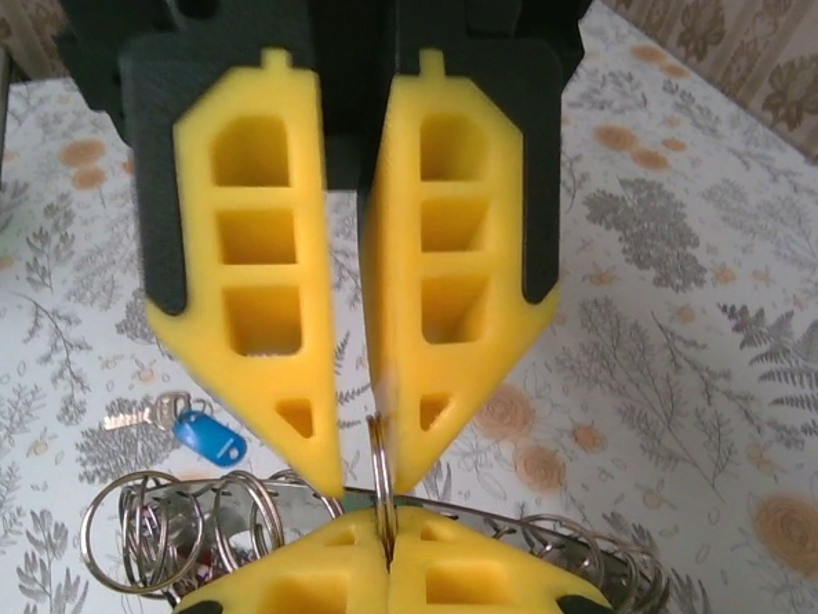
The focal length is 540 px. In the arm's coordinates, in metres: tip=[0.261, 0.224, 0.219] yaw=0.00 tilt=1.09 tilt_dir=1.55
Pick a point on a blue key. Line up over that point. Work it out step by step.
Blue key: pixel (206, 435)
Where the gripper would land: (387, 536)
Offset right in the picture ~ -0.097 m
Offset up in the picture ~ 0.118 m
Picture right, in the arm's axes = (cos(yaw), sin(yaw)) = (cos(0.00), sin(0.00)) = (1.000, 0.000)
Picture up, in the arm's axes = (-sin(yaw), cos(yaw)) = (0.000, 1.000)
Move = offset right * picture right + offset up * picture up = -0.097 * (1.000, 0.000) + 0.118 * (0.000, 1.000) = (-0.097, 0.118) m
Target = tip + move = (0.261, 0.224) + (-0.097, 0.118) = (0.164, 0.342) m
Distance to move = sqrt((-0.097)**2 + 0.118**2) = 0.153 m
Lined up before moving (within 0.02 m)? 0.153 >= 0.02, so no
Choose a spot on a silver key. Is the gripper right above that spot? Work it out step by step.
Silver key: pixel (160, 414)
Where the gripper would land: (387, 536)
Offset right in the picture ~ -0.129 m
Offset up in the picture ~ 0.134 m
Picture right, in the arm's axes = (cos(yaw), sin(yaw)) = (cos(0.00), sin(0.00)) = (1.000, 0.000)
Picture up, in the arm's axes = (-sin(yaw), cos(yaw)) = (0.000, 1.000)
Move = offset right * picture right + offset up * picture up = -0.129 * (1.000, 0.000) + 0.134 * (0.000, 1.000) = (-0.129, 0.134) m
Target = tip + move = (0.261, 0.224) + (-0.129, 0.134) = (0.132, 0.358) m
Distance to move = sqrt((-0.129)**2 + 0.134**2) = 0.186 m
Lined up (within 0.02 m)? 0.186 >= 0.02, so no
